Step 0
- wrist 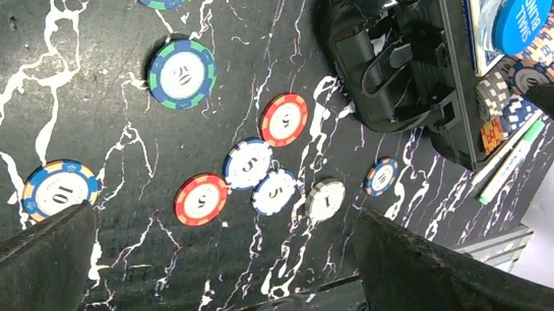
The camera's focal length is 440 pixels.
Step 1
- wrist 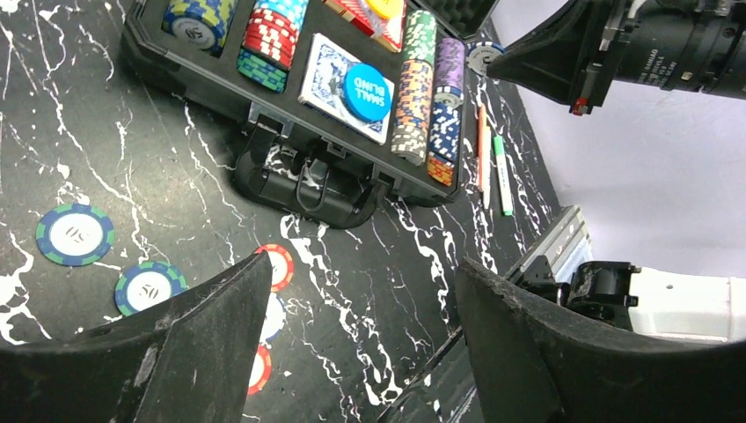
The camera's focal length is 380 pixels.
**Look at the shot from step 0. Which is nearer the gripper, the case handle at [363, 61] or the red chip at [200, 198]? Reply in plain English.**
Pretty sure it's the red chip.

